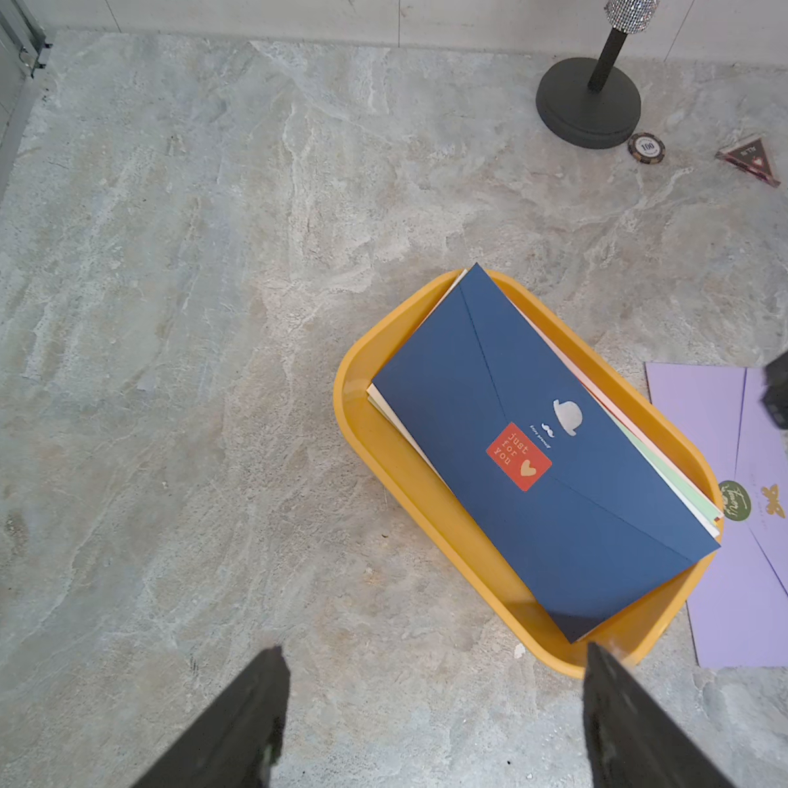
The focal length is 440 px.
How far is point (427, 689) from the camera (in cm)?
28.2
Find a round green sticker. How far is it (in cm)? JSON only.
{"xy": [737, 504], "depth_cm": 33.7}
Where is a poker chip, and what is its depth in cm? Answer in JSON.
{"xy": [645, 146], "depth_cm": 45.4}
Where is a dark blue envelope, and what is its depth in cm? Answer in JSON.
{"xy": [574, 507], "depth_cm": 28.0}
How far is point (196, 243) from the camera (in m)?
0.37
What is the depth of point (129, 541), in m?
0.29
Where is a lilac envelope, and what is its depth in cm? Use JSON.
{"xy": [763, 622], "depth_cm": 31.2}
